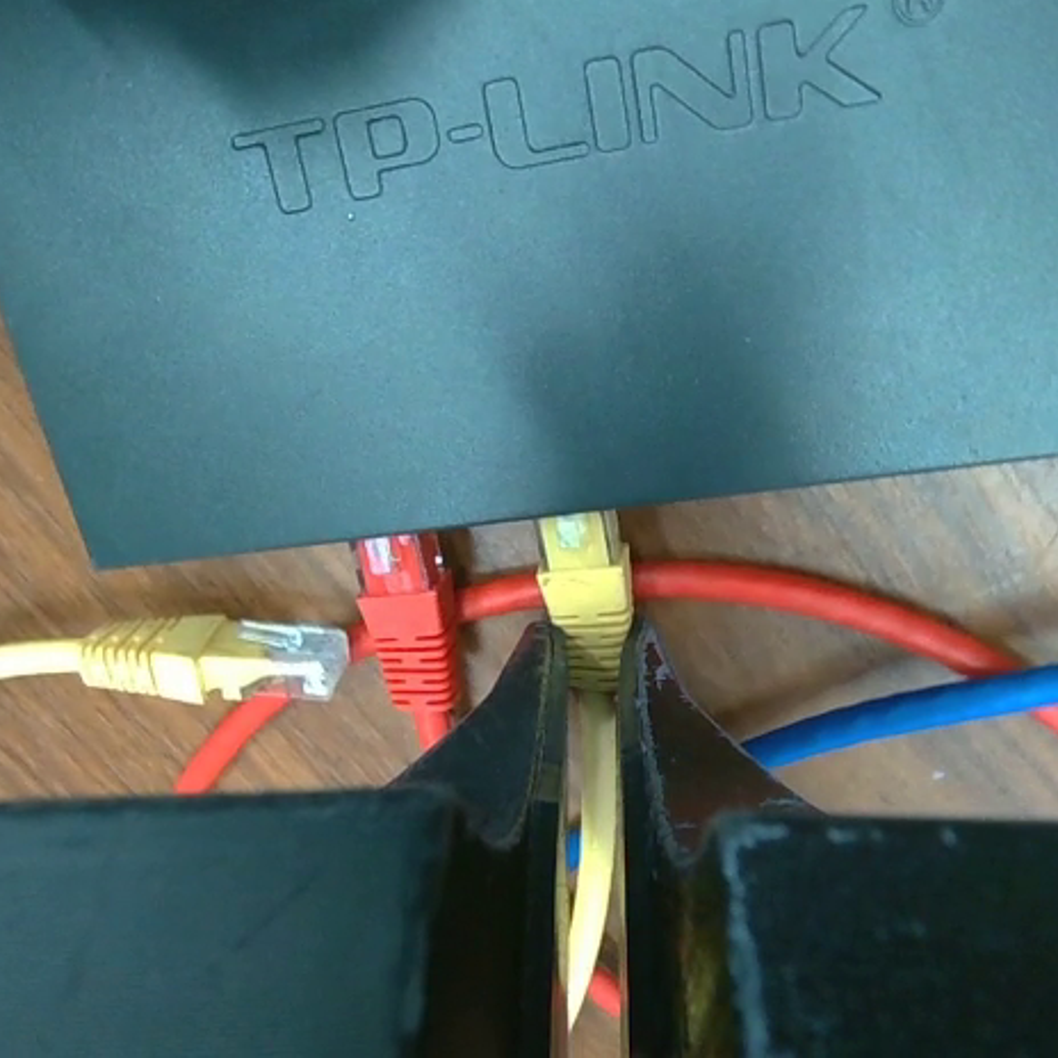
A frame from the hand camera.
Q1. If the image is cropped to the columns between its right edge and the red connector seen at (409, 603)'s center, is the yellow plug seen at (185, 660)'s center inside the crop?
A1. no

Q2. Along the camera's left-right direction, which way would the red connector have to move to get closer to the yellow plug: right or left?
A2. left

